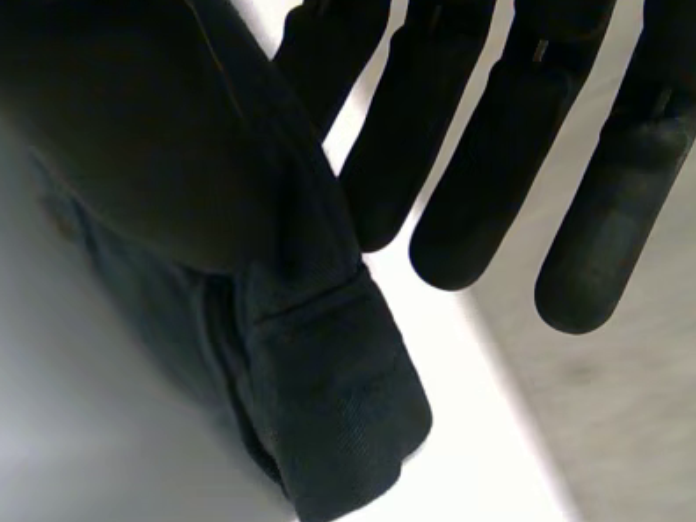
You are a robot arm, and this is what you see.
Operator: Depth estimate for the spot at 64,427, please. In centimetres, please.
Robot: Roughly 30.4 cm.
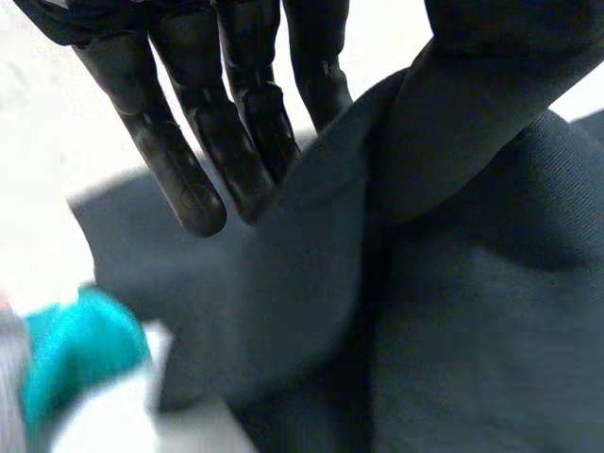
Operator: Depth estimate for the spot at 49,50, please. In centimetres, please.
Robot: Roughly 45.2 cm.
